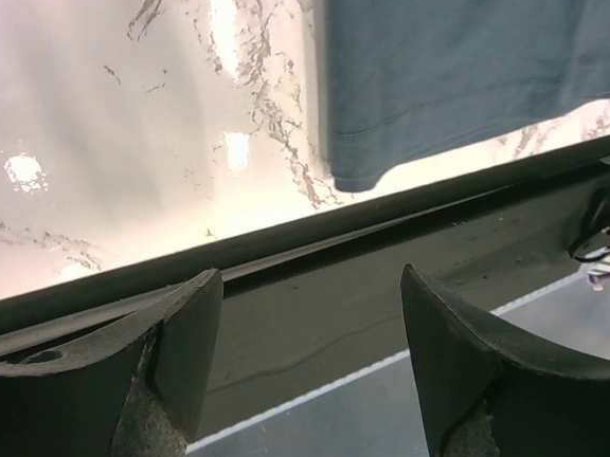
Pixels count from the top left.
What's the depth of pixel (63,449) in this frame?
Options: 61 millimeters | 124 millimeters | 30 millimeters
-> 61 millimeters
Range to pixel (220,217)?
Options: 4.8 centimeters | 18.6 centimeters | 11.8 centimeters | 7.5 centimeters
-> 18.6 centimeters
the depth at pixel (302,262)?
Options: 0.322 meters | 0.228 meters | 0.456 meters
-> 0.228 meters
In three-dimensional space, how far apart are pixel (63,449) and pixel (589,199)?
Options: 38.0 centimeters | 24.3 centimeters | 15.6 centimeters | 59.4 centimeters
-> 38.0 centimeters
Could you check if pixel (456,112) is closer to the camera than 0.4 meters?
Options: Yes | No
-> Yes
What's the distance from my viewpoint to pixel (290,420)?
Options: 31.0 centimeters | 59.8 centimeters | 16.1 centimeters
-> 31.0 centimeters
